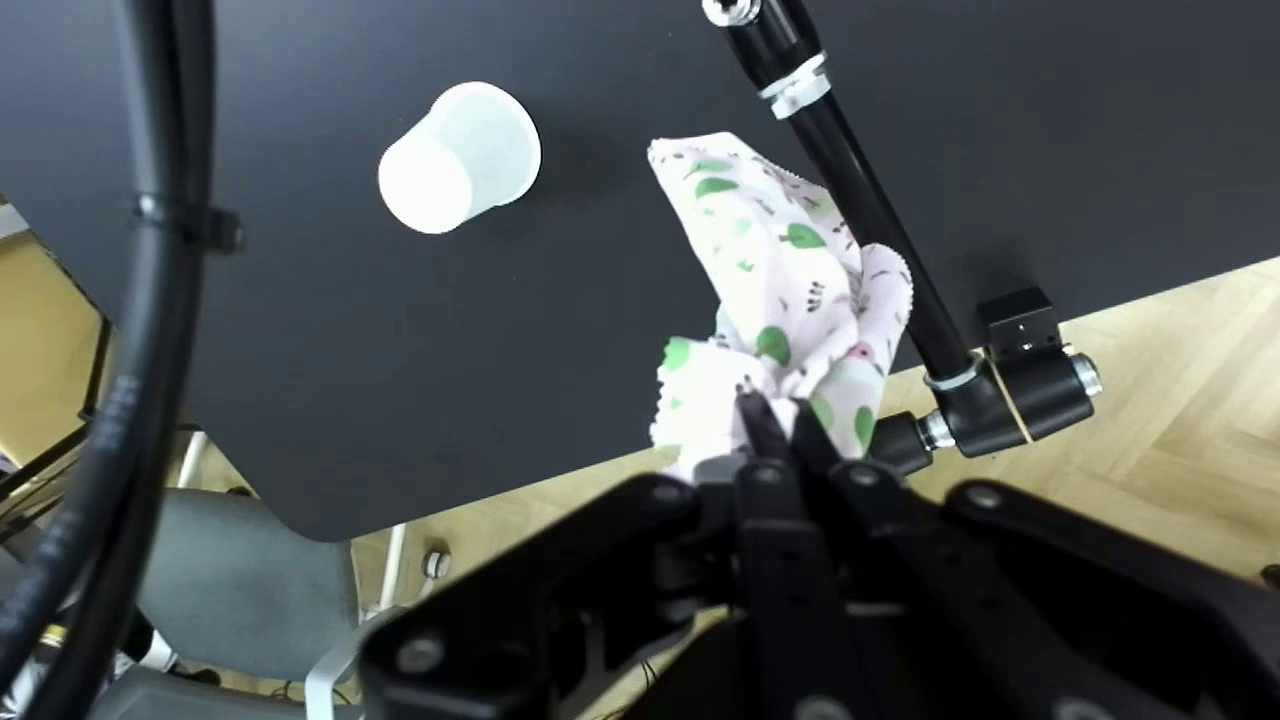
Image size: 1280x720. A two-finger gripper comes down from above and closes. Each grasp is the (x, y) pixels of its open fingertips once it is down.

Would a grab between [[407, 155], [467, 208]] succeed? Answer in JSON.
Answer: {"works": false, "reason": "too_narrow"}

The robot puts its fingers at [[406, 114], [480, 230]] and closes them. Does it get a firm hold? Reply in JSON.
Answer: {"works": true}

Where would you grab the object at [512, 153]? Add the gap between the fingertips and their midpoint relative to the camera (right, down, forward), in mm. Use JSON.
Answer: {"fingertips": [[400, 117], [487, 226]], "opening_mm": 85, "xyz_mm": [-130, -124, 480]}

